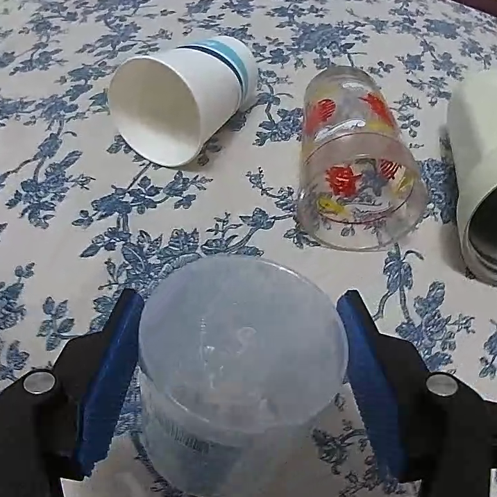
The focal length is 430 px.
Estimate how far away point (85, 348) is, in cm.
8.8
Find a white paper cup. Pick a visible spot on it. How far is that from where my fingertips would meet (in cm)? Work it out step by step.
Where the fingertips would meet: at (243, 312), depth ≈ 12.9 cm
White paper cup: at (171, 97), depth ≈ 23.7 cm
Forward = object depth − fingertip depth = 23.7 − 12.9 = 10.8 cm
Right of the fingertips ≈ -4.0 cm
Down from the fingertips ≈ -9.2 cm
Straight-line distance = √(forward² + right² + down²) = √(10.8² + (-4.0)² + (-9.2)²) = 14.7 cm
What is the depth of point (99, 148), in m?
0.268
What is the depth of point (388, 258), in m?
0.225
